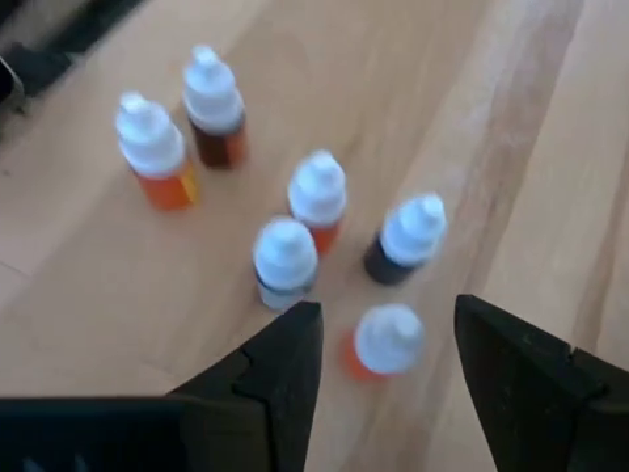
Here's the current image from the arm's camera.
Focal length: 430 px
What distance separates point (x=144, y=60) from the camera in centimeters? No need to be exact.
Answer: 18
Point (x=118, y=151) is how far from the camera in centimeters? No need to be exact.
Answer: 16
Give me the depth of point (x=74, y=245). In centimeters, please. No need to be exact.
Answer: 15
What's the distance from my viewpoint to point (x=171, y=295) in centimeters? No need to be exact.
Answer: 15
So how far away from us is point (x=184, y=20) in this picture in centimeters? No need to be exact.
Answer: 19
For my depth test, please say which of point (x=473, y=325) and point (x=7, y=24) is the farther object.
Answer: point (x=7, y=24)
